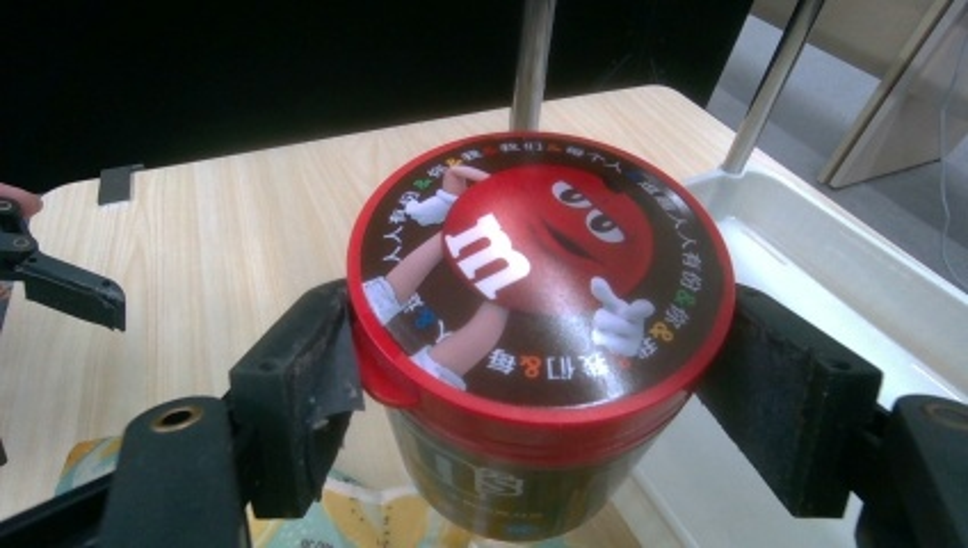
the red candy tub width across - 6.5cm
